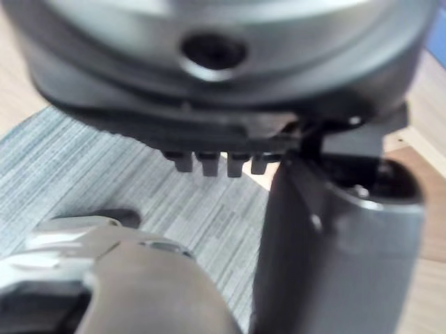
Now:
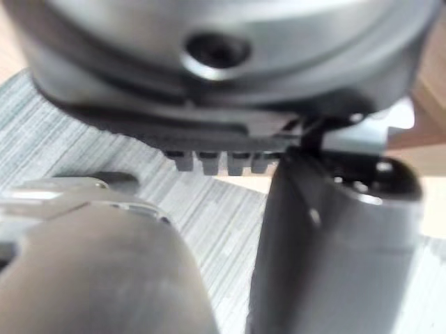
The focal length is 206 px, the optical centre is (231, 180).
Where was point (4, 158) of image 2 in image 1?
[11, 195]
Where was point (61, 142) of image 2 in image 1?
[67, 179]
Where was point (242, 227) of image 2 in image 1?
[245, 265]
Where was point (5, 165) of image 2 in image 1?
[12, 202]
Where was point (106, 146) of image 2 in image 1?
[109, 182]
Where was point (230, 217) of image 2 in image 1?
[232, 253]
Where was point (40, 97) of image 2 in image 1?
[51, 137]
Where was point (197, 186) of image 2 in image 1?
[198, 220]
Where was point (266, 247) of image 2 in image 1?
on the gripper
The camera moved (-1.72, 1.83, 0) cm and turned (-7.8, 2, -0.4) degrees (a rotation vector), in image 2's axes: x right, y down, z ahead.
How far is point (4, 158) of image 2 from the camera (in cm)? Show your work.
In image 1: (11, 195)
Lens distortion: small
With the camera's turn undone = (11, 195) rotated by (7.8, -2, 0.4) degrees = (-5, 165)
Shift in x = -5 - 4 = -9 px, too small to triangulate
Depth ≈ 45.5 cm
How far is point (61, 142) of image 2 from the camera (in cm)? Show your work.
In image 1: (67, 179)
Lens distortion: small
With the camera's turn undone = (67, 179) rotated by (7.8, -2, 0.4) degrees = (53, 149)
Shift in x = 53 - 61 = -8 px, too small to triangulate
Depth ≈ 49.0 cm
